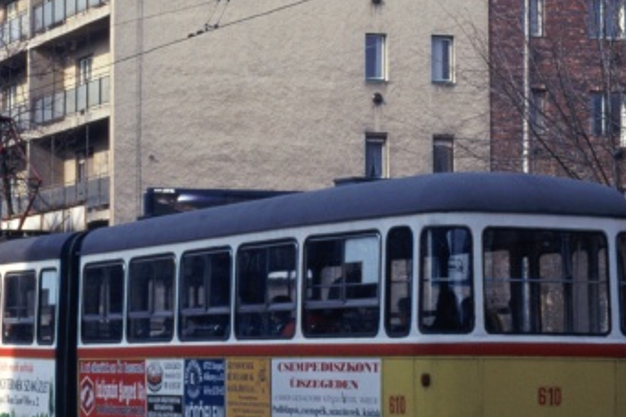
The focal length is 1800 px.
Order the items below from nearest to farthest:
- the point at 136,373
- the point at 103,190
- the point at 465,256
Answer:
the point at 465,256, the point at 136,373, the point at 103,190

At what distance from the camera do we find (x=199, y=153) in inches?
1920

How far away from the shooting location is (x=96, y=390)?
19459 mm

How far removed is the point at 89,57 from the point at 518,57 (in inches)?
767

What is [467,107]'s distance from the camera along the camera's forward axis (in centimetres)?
5180

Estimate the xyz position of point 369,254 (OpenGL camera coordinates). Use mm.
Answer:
(470, -380, -15027)

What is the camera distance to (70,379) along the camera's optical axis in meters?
20.1

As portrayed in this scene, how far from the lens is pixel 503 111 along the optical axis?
126 ft

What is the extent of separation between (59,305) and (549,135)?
941cm

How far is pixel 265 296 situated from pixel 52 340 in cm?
483

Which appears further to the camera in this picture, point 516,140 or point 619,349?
point 516,140

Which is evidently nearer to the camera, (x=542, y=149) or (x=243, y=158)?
(x=542, y=149)

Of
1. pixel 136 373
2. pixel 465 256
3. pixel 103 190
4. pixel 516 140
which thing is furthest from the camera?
pixel 103 190

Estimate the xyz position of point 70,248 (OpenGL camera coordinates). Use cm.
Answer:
(-273, -46, -2022)

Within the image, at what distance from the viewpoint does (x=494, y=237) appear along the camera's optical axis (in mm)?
14648

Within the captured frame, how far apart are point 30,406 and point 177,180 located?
28.0 m

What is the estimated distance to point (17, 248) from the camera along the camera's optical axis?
21.6 m

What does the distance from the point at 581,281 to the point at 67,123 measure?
121 ft

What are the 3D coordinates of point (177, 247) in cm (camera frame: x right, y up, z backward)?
(-135, -38, -1790)

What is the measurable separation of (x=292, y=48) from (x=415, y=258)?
35.4 metres

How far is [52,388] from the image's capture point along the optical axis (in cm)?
2039

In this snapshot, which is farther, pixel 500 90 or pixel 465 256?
pixel 500 90

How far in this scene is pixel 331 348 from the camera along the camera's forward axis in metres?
15.3
